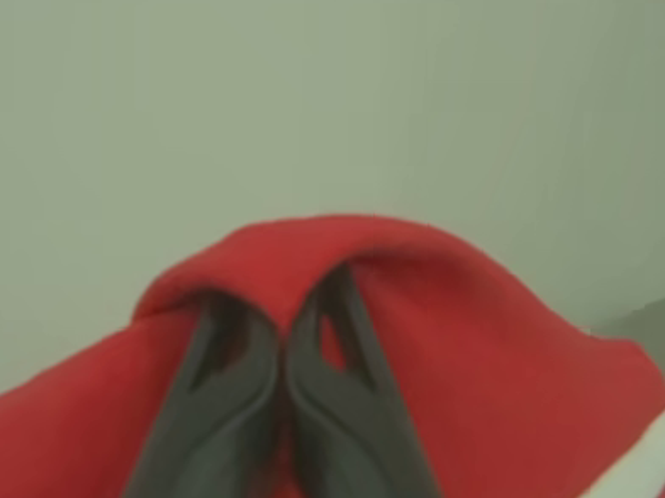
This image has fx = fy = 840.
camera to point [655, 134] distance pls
77.9 cm
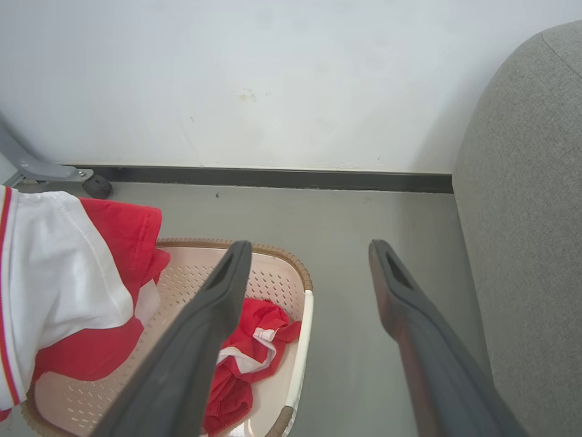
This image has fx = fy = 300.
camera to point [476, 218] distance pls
33.4 cm
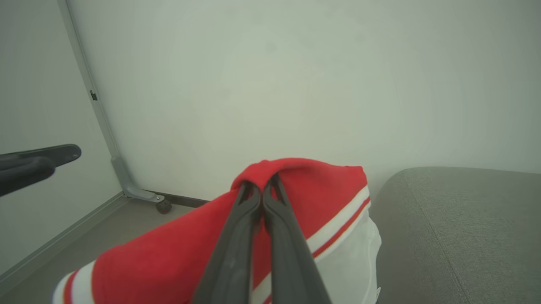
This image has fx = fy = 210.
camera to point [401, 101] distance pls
49.3 cm
